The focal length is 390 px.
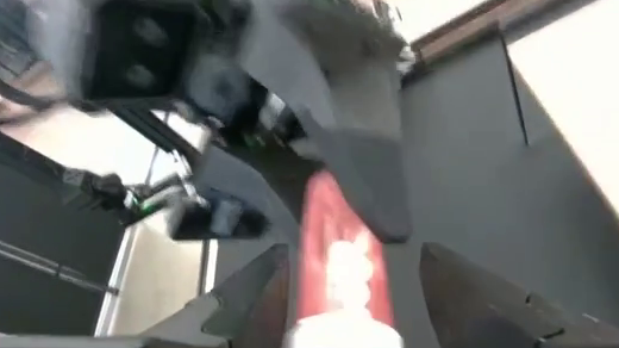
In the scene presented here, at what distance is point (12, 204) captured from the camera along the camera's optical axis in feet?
6.922

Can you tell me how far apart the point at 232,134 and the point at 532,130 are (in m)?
0.423

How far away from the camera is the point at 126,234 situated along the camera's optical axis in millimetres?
2638

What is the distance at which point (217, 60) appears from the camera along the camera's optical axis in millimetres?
167

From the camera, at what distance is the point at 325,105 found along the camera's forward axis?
12.7cm

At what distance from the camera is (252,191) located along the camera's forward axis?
0.169m

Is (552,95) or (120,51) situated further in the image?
(552,95)

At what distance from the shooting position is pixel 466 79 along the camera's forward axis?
57.5 cm

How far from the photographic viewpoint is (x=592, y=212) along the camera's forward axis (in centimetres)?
38.0

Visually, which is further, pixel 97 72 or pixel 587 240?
pixel 587 240

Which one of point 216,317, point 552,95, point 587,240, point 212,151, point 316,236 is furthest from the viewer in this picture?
point 587,240

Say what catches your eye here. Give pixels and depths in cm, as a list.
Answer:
- white cap [343, 347]: 9.1 cm

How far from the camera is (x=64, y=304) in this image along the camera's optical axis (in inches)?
83.65

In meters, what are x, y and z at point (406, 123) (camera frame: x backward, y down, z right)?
(-0.594, -0.077, 0.150)

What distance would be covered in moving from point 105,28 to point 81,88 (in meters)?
0.026

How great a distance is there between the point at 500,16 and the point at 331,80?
572 mm

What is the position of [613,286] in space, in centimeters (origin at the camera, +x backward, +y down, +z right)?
(-33.6, 10.2, 27.7)

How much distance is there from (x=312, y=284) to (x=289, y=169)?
2.60 inches
